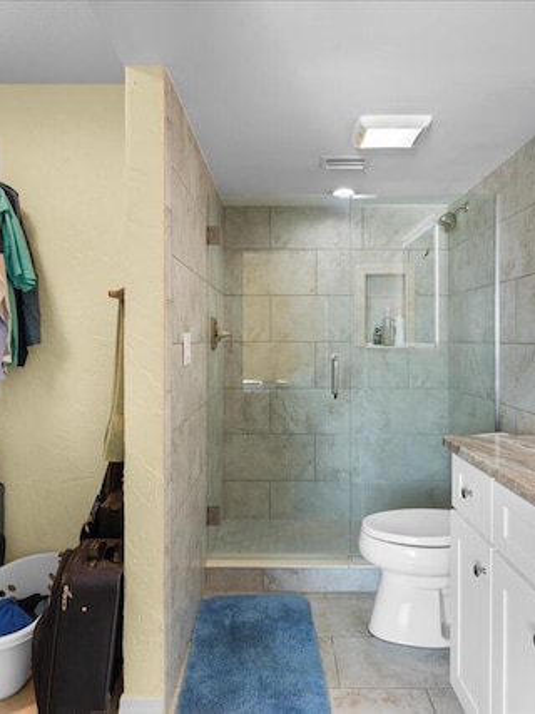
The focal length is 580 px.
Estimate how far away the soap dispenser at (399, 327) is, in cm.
319.5
